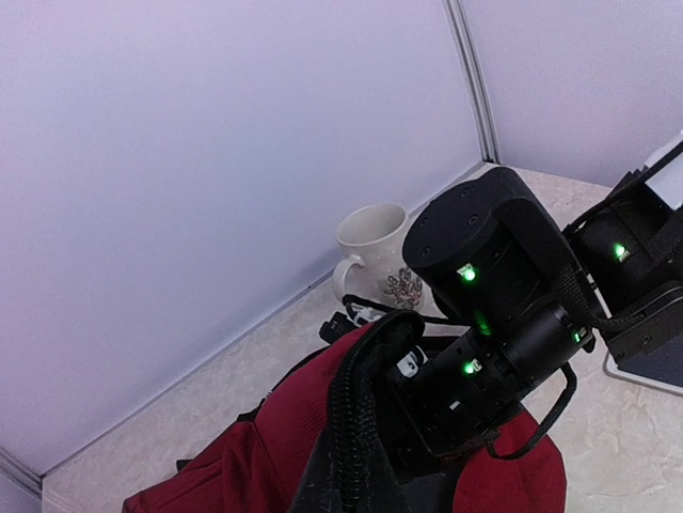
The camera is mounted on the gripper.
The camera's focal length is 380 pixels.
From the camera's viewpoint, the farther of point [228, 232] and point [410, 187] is point [410, 187].
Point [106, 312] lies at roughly 47.8 cm from the camera.
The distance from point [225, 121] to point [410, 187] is 38.1 cm.
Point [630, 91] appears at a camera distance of 47.4 cm.
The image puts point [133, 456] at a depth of 43.9 cm.
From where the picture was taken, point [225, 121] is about 50.5 cm away.
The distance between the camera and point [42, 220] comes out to 39.6 cm.
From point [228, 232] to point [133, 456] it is 37.3 cm.
